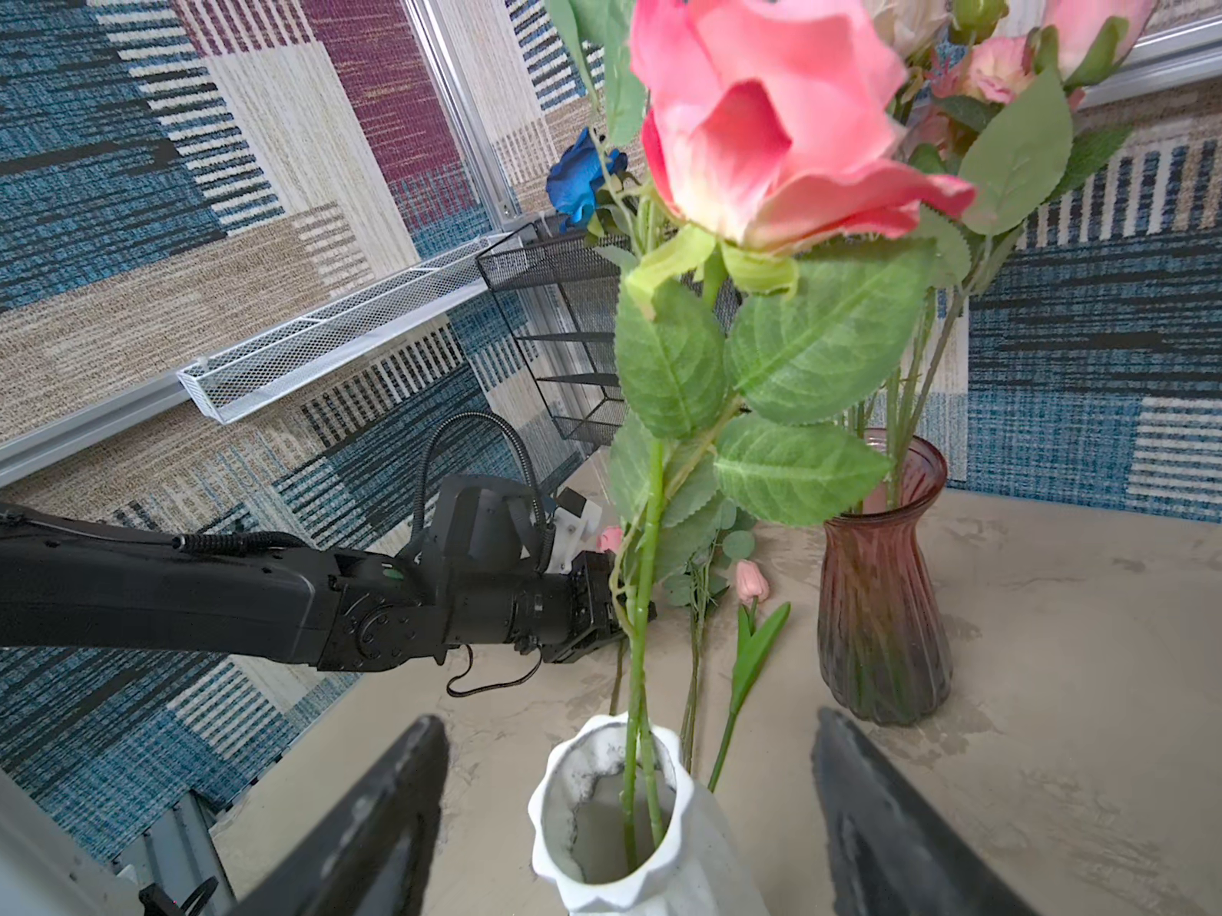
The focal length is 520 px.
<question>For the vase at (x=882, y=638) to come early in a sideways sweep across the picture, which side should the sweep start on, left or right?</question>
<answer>right</answer>
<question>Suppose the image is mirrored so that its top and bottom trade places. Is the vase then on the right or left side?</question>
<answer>right</answer>
